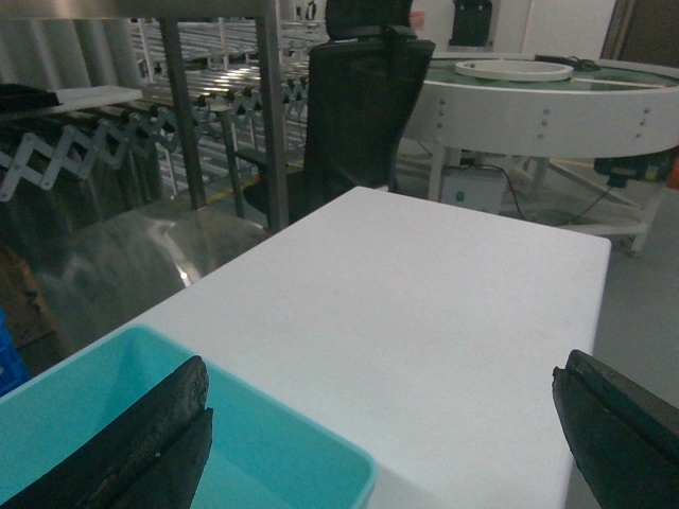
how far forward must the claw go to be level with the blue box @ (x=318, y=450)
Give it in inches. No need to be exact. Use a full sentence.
Depth-wise, along the approach, the blue box @ (x=318, y=450) lies in front of the fingers by 4 in.
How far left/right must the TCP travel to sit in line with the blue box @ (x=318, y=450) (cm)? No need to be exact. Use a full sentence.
Compared with the fingertips, the blue box @ (x=318, y=450) sits off to the side by 3 cm to the left.
